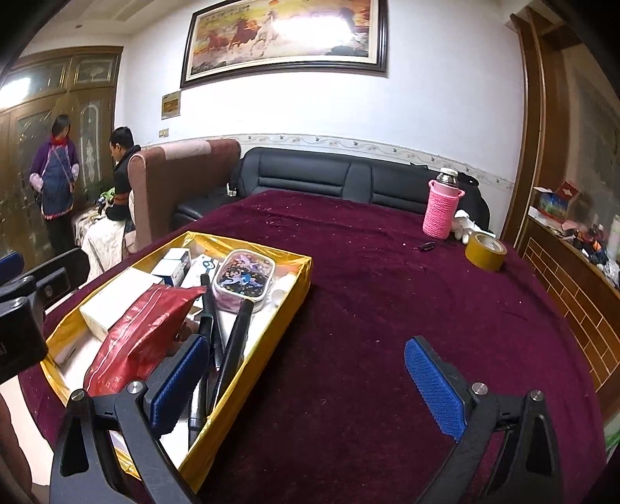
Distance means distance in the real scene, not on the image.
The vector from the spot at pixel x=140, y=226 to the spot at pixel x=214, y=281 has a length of 133.5 cm.
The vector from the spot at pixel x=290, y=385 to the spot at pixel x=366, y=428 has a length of 8.1 cm.
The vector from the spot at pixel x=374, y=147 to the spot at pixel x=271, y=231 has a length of 143.3 cm.
